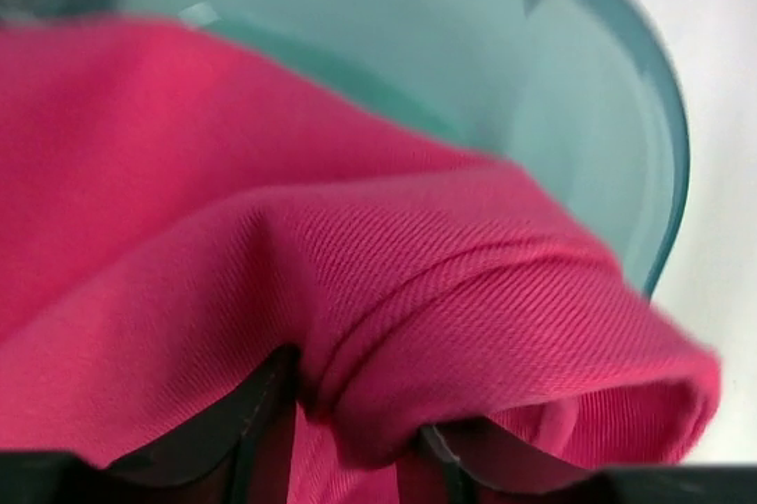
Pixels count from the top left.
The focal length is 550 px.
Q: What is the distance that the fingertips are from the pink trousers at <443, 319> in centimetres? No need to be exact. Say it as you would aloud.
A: five centimetres
